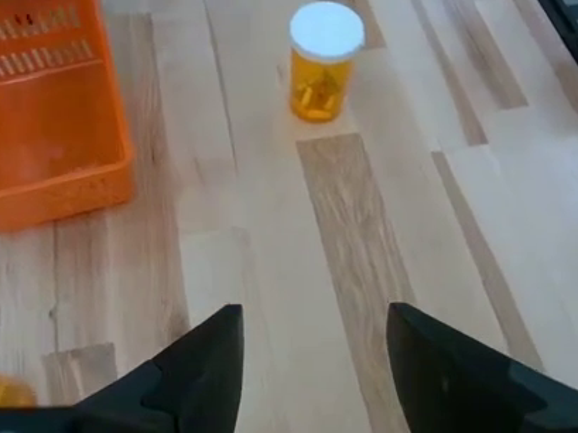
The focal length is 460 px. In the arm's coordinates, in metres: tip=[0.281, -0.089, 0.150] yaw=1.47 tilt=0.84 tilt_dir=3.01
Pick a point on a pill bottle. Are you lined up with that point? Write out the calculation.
Pill bottle: at (327, 26)
Going straight down, the gripper lands at: (288, 415)
Offset right in the picture ≈ 0.021 m
Offset up in the picture ≈ 0.208 m
Picture right, in the arm's axes = (cos(yaw), sin(yaw)) = (cos(1.47), sin(1.47)) = (0.101, 0.995)
Picture up, in the arm's axes = (-sin(yaw), cos(yaw)) = (-0.995, 0.101)
Move = offset right · picture right + offset up · picture up = 0.021 · (0.101, 0.995) + 0.208 · (-0.995, 0.101) = (-0.205, 0.042) m
Target = tip + move = (0.281, -0.089) + (-0.205, 0.042) = (0.076, -0.047) m
Length of the move = √((-0.205)² + 0.042²) = 0.209 m
Lined up (within 0.02 m)? 0.209 ≥ 0.02, so no
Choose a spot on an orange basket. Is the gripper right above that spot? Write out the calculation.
Orange basket: at (23, 146)
Going straight down, the gripper lands at: (288, 415)
Offset right in the picture ≈ -0.180 m
Offset up in the picture ≈ 0.171 m
Picture right, in the arm's axes = (cos(yaw), sin(yaw)) = (cos(1.47), sin(1.47)) = (0.101, 0.995)
Picture up, in the arm's axes = (-sin(yaw), cos(yaw)) = (-0.995, 0.101)
Move = offset right · picture right + offset up · picture up = -0.180 · (0.101, 0.995) + 0.171 · (-0.995, 0.101) = (-0.188, -0.162) m
Target = tip + move = (0.281, -0.089) + (-0.188, -0.162) = (0.093, -0.251) m
Length of the move = √((-0.188)² + (-0.162)²) = 0.248 m
Lined up (within 0.02 m)? 0.248 ≥ 0.02, so no
